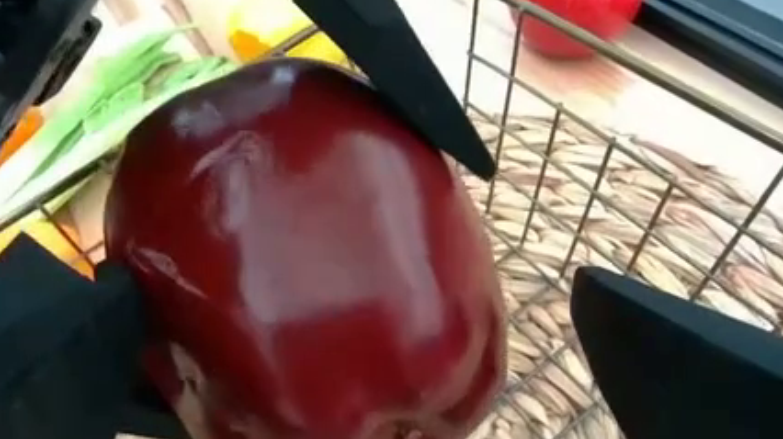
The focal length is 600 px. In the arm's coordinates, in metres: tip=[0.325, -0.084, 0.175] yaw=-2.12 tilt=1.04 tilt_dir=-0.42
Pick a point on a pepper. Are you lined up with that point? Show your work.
Pepper: at (309, 283)
Going straight down, the gripper lands at: (369, 286)
Error right in the image ≈ -0.007 m
Error up in the image ≈ -0.007 m
Image right, in the arm's axes = (cos(yaw), sin(yaw)) = (cos(-2.12), sin(-2.12)) = (-0.522, -0.853)
Image up, in the arm's axes = (-sin(yaw), cos(yaw)) = (0.853, -0.522)
Move = error right · image right + error up · image up = -0.007 · (-0.522, -0.853) + (-0.007) · (0.853, -0.522) = (-0.002, 0.010) m
New position = tip + move = (0.325, -0.084) + (-0.002, 0.010) = (0.323, -0.074) m
Distance to move = √((-0.002)² + 0.010²) = 0.010 m
Lined up (within 0.02 m)? 0.010 < 0.02, so yes
